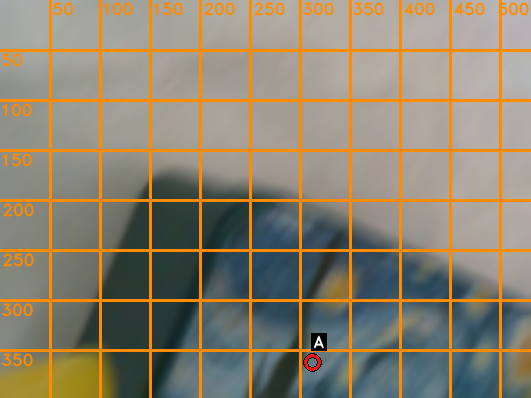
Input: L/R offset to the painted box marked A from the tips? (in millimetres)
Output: 5 to the left
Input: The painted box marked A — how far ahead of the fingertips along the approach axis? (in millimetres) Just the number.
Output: 21
